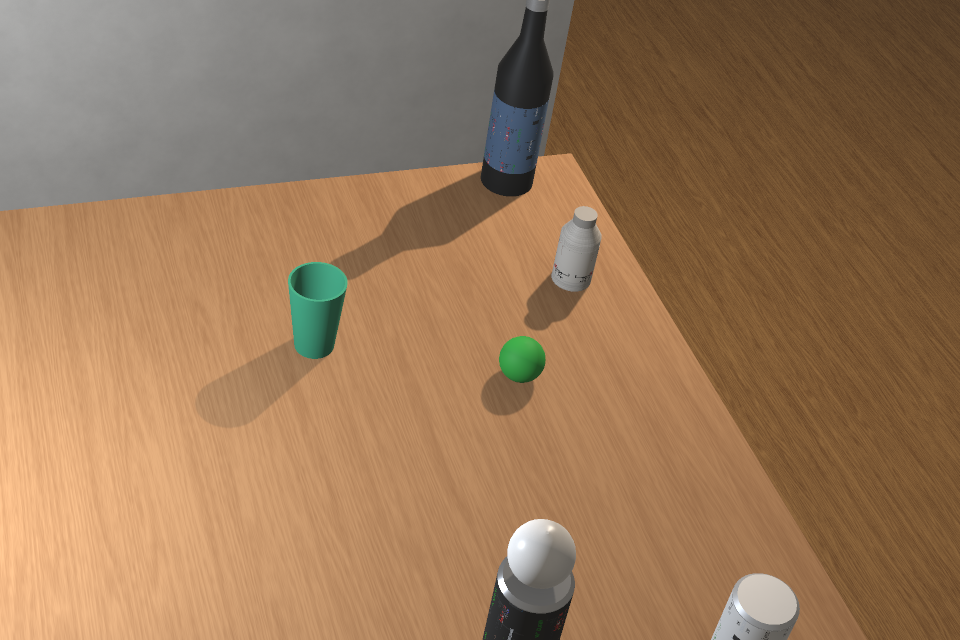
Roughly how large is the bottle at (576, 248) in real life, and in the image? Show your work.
Real size ≈ 11.7 cm
Edges: (567, 290), (587, 207)
Size in pixels = √((587 − 567)² + (290 − 207)²) = 85 px
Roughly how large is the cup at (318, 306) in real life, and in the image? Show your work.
Real size ≈ 11.6 cm
Edges: (318, 262), (318, 358)
Size in pixels = 358 − 262 = 96 px
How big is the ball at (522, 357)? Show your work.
Real size ≈ 5.5 cm
Edges: (522, 336), (522, 382)
Size in pixels = 382 − 336 = 46 px
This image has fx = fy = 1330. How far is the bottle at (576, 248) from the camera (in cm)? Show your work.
Distance from the camera = focal length × real size ÷ size in pixels = 1330 × 11.7 ÷ 85 = 183.1 cm
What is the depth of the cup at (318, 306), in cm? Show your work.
Distance from the camera = focal length × real size ÷ size in pixels = 1330 × 11.6 ÷ 96 = 160.7 cm
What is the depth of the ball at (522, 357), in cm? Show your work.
Distance from the camera = focal length × real size ÷ size in pixels = 1330 × 5.5 ÷ 46 = 159.0 cm
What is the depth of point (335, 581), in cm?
137.8
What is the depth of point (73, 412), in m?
1.498
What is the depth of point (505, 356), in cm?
159.2
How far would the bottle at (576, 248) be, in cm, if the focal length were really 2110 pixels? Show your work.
Distance from the camera = focal length × real size ÷ size in pixels = 2110 × 11.7 ÷ 85 = 290.4 cm
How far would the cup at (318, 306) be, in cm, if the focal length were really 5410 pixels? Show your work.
Distance from the camera = focal length × real size ÷ size in pixels = 5410 × 11.6 ÷ 96 = 653.7 cm
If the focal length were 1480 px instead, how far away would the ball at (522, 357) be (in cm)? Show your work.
Distance from the camera = focal length × real size ÷ size in pixels = 1480 × 5.5 ÷ 46 = 177.0 cm
